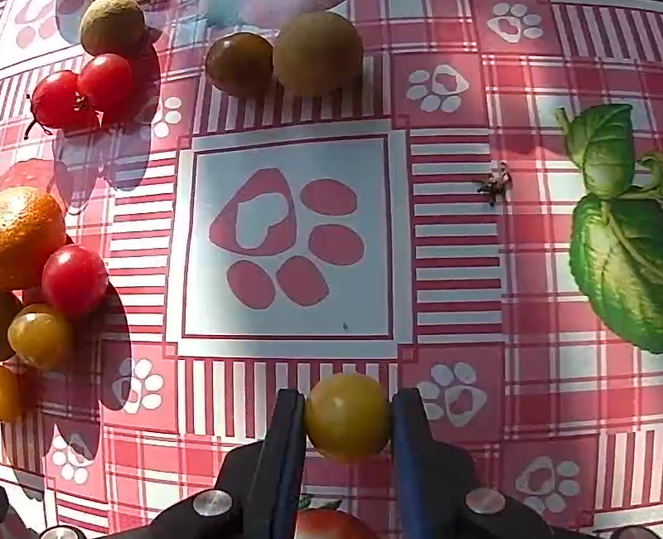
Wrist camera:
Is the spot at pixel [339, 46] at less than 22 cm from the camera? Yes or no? Yes.
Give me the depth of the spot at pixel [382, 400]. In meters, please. 0.111
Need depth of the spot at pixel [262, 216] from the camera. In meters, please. 0.156
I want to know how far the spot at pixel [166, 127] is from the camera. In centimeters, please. 16.9
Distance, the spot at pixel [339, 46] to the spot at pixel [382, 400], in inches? 3.9
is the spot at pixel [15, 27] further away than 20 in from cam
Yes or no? No.
